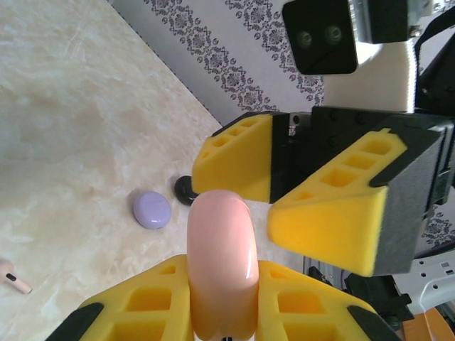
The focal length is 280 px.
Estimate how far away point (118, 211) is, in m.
0.325
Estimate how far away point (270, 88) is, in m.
0.646
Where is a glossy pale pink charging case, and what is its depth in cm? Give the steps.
Location: (222, 263)
Endpoints: (188, 267), (257, 264)
Apparent size = sqrt((257 - 188)^2 + (267 - 264)^2) = 69 px
Physical size: about 1.9 cm
Distance from the camera = focal length * physical size / apparent size = 280 * 1.9 / 69 = 7.7 cm
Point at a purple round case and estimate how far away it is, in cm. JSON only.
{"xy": [151, 209], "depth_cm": 33.6}
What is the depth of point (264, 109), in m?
0.670
